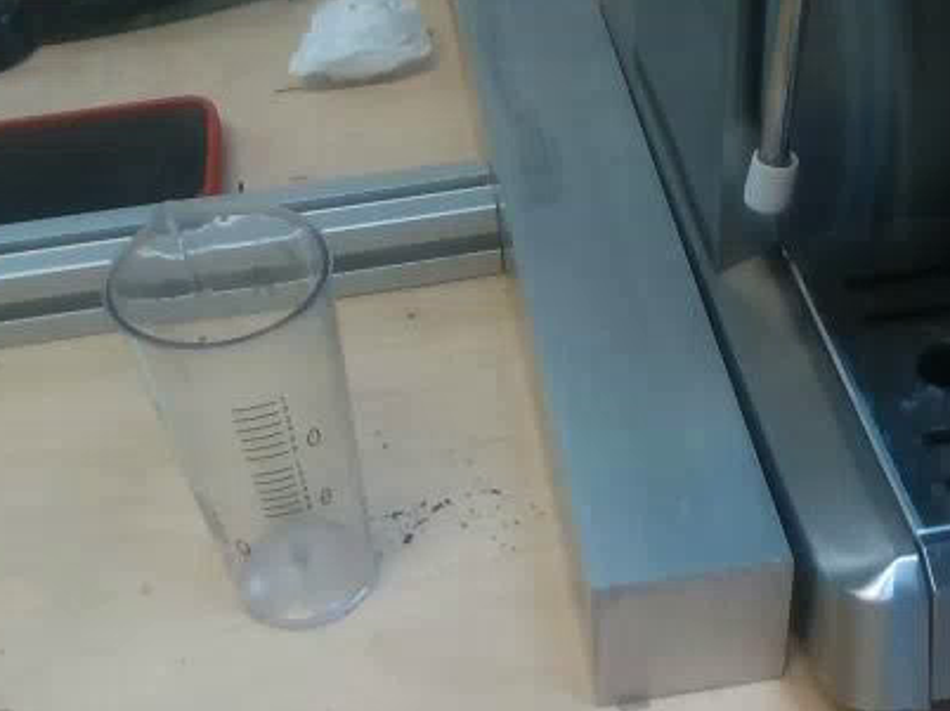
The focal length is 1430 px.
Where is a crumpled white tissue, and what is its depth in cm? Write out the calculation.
Location: (362, 34)
Edge pixels: (290, 62), (422, 11)
Span in pixels = √((422 − 290)² + (62 − 11)²) = 142 px
Physical span ≈ 5.7 cm
Distance from the camera = focal length × physical span ÷ span in pixels = 1430 × 5.7 ÷ 142 = 57.4 cm
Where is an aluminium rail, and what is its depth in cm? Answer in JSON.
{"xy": [3, 272], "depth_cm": 47.0}
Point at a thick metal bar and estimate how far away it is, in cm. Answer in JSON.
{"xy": [603, 334], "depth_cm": 40.7}
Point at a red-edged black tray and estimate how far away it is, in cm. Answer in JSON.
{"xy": [12, 171], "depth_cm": 52.8}
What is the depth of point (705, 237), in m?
0.426
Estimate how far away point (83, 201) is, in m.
0.513
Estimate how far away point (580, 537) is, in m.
0.359
